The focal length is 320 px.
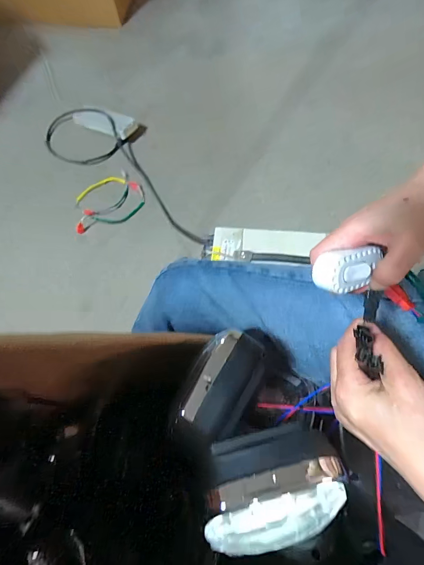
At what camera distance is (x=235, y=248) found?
2.172 feet

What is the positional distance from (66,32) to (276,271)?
4.480ft

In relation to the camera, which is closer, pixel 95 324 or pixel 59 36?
pixel 95 324

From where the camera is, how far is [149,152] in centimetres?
100.9

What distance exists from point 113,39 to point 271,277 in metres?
1.294

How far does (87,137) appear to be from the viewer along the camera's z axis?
3.318 ft

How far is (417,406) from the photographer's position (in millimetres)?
207

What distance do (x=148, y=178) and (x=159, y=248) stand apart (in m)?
0.264

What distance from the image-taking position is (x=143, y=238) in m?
0.839

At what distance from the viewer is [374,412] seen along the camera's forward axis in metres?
0.213

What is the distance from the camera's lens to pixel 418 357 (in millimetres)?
334

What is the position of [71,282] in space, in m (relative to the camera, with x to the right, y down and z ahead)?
(-0.355, 0.001, 0.814)

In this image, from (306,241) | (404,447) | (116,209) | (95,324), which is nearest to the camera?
(404,447)

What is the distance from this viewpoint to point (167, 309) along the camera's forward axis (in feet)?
1.260

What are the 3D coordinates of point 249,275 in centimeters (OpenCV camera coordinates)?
(4.3, -0.8, 36.6)

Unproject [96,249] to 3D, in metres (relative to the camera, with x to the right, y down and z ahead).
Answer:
(-0.301, -0.086, 0.841)

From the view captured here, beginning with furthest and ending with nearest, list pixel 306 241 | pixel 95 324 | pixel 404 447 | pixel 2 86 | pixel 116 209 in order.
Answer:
pixel 2 86 → pixel 116 209 → pixel 95 324 → pixel 306 241 → pixel 404 447

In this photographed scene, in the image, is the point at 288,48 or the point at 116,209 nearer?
the point at 116,209

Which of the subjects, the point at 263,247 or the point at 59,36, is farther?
the point at 59,36

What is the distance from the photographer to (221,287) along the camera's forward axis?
360 mm

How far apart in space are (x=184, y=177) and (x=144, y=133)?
178 mm

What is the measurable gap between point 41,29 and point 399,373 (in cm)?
154.5

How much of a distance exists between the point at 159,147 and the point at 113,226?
1.111 ft
